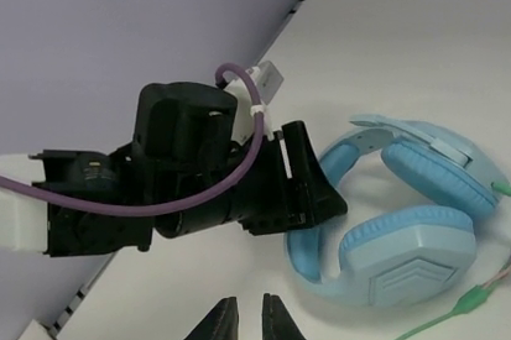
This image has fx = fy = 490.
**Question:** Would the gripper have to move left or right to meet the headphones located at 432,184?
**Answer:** Right

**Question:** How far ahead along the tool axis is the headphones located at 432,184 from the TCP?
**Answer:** About 20.7 centimeters

